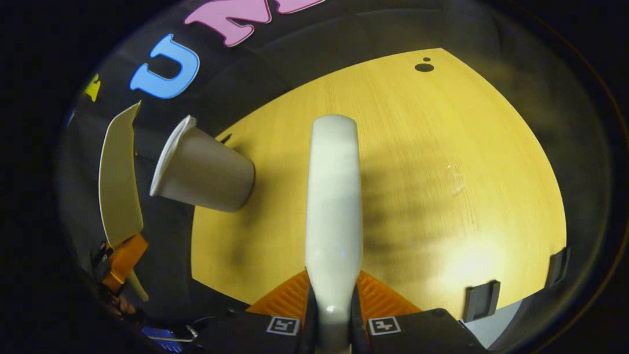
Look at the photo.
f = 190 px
(1) Taking depth into account, what's the distance between the yellow wooden table at (450, 169) and the bin at (201, 170) in cm? Number only.
Solution: 50.0
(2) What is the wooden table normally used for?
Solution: A table is normally used for putting things on or working at.
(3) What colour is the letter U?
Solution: The letter U is light blue.
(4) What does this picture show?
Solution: A fisheye view from a gripper holding a long pale object above a wooden tabletop, with a cup-shaped container lying on its side and colourful letters on a dark surface nearby.
(5) Depth to the yellow wooden table at (450, 169), please. Give it in cm. Number only.
Solution: 25.3
(6) What's the range from the camera to the bin at (201, 170) in cm? Number only.
Solution: 36.6
